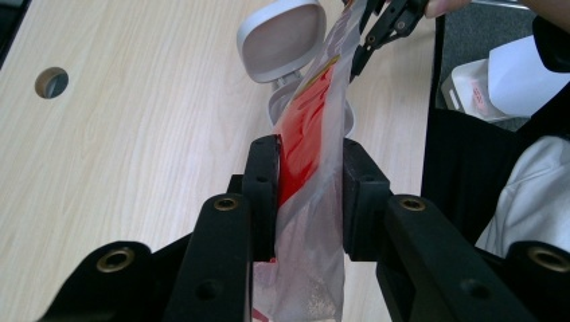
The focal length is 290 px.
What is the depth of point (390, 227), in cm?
7.6
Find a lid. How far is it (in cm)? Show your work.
Pixel: (281, 31)
Opposite edges: (243, 57), (324, 16)
Span in pixels = sqrt((324 - 243)**2 + (57 - 16)**2) = 91 px
Physical span ~ 7.5 cm
Distance = focal length * physical span / span in pixels = 290 * 7.5 / 91 = 23.9 cm
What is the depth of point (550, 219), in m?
0.313
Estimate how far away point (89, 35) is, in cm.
42.4
